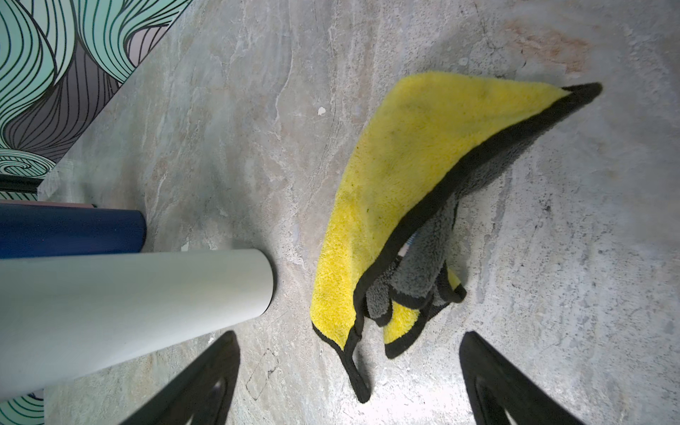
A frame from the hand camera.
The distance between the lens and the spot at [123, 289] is 5.7 inches.
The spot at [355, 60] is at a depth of 8.4 inches.
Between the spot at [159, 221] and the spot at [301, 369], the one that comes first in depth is the spot at [301, 369].
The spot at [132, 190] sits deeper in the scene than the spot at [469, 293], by 8.5 inches.
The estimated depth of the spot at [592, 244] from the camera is 5.5 inches.
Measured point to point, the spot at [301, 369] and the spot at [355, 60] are 10.6 inches apart.
